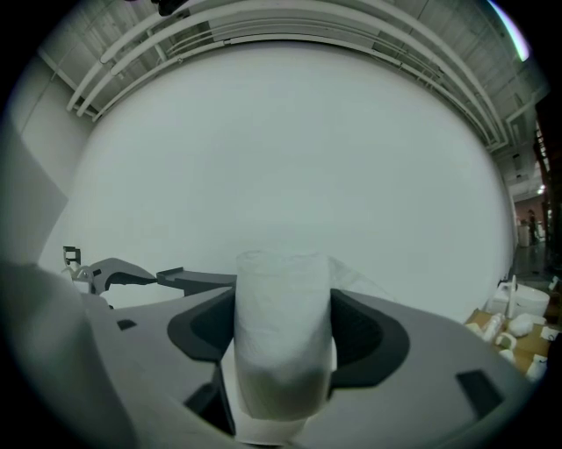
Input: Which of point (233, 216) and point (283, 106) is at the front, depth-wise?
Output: Point (233, 216)
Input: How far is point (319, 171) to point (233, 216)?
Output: 237 millimeters
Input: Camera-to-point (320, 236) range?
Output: 291 millimeters
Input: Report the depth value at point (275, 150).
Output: 322 millimeters
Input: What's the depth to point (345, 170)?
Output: 316 millimeters
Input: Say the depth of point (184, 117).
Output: 357 millimeters
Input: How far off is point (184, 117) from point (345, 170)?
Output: 608 millimeters
